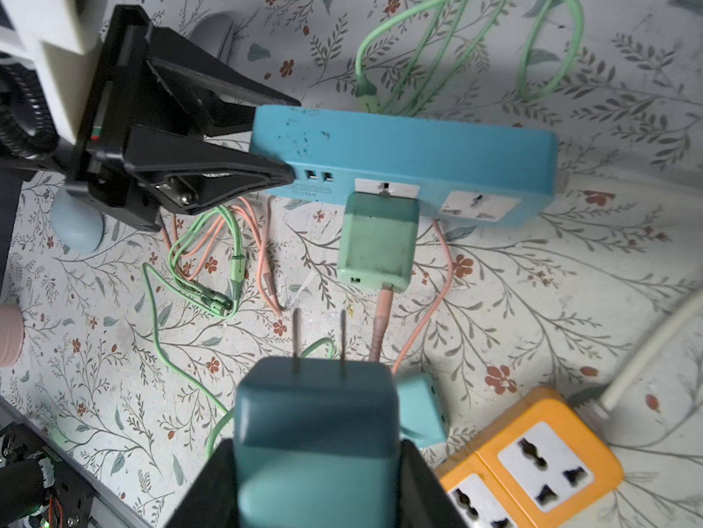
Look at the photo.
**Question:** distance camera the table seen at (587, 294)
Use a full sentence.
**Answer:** From the look of it, the table seen at (587, 294) is 22.8 cm from the camera.

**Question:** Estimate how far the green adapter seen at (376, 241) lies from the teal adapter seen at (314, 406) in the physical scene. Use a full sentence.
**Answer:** From the teal adapter seen at (314, 406) to the green adapter seen at (376, 241) it is 10.6 cm.

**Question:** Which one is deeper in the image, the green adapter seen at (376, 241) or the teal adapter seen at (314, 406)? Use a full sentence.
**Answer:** Of the teal adapter seen at (314, 406) and the green adapter seen at (376, 241), the camera is farther from the green adapter.

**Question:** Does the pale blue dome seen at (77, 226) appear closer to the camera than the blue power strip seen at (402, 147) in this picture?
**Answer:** No

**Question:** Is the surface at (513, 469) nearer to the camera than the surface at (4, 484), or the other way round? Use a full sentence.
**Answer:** Of the surface at (4, 484) and the surface at (513, 469), the shallower in depth is the surface at (513, 469).

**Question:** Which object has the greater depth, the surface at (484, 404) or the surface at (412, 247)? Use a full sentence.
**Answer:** From the camera's viewpoint, the farther of the surface at (484, 404) and the surface at (412, 247) is the surface at (484, 404).

